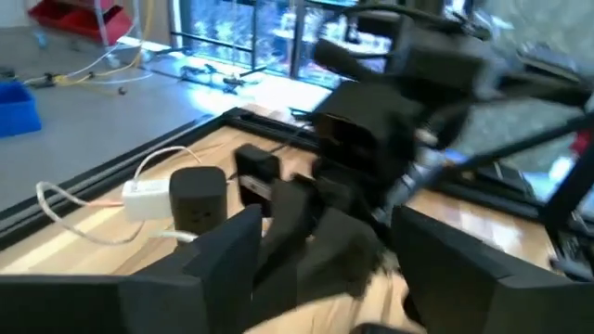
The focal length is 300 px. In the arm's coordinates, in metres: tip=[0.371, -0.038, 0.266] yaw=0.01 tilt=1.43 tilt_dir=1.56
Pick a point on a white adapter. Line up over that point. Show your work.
White adapter: at (145, 194)
Going straight down, the gripper lands: below the image
Gap right in the image ~ -0.158 m
Gap up in the image ~ 0.178 m
Image right, in the arm's axes = (cos(yaw), sin(yaw)) = (cos(0.01), sin(0.01)) = (1.000, 0.010)
Image up, in the arm's axes = (-sin(yaw), cos(yaw)) = (-0.010, 1.000)
Move = gap right * image right + gap up * image up = -0.158 * (1.000, 0.010) + 0.178 * (-0.010, 1.000) = (-0.160, 0.176) m
New position = tip + move = (0.371, -0.038) + (-0.160, 0.176) = (0.211, 0.138) m
Length of the move = sqrt((-0.160)**2 + 0.176**2) = 0.238 m
Already lined up (within 0.02 m)? 0.238 >= 0.02, so no
